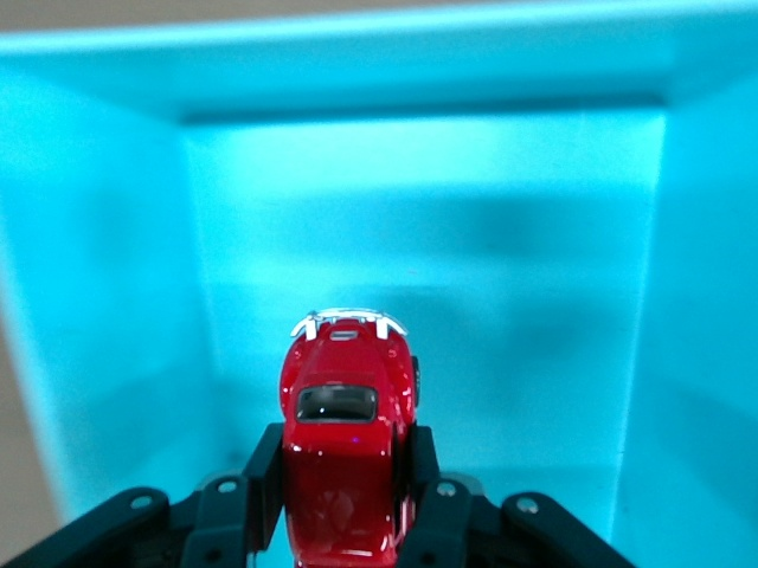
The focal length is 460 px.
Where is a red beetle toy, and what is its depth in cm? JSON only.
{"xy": [348, 389], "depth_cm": 13.5}
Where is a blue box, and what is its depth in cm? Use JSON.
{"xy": [519, 178], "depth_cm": 20.5}
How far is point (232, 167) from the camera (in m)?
0.21
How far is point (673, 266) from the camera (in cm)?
19.0
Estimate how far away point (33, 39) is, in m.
0.11
